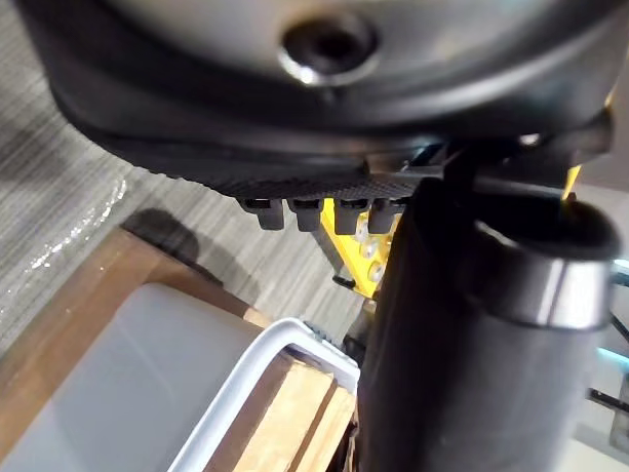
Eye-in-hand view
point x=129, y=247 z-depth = 609 mm
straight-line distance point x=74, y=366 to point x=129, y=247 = 222 mm
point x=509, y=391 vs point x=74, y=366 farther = point x=74, y=366
